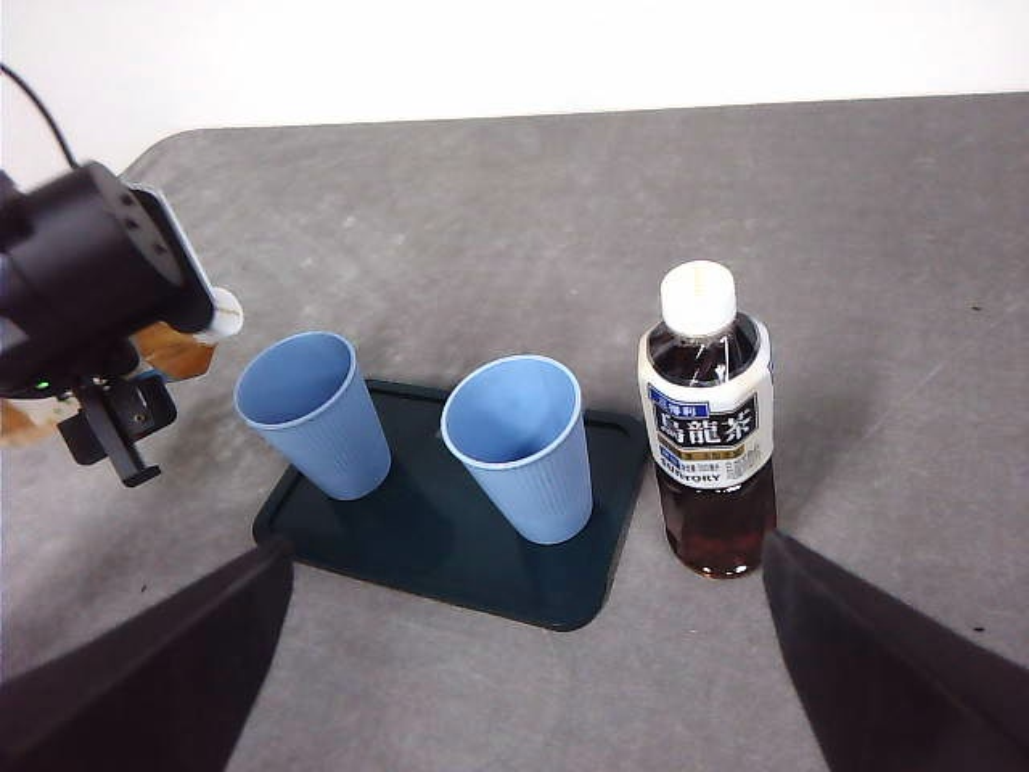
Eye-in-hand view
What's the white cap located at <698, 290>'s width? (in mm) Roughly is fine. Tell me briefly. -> It measures about 30 millimetres.
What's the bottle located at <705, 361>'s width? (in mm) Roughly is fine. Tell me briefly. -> It measures about 58 millimetres.
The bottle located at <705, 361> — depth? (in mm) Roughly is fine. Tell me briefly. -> Around 315 millimetres.
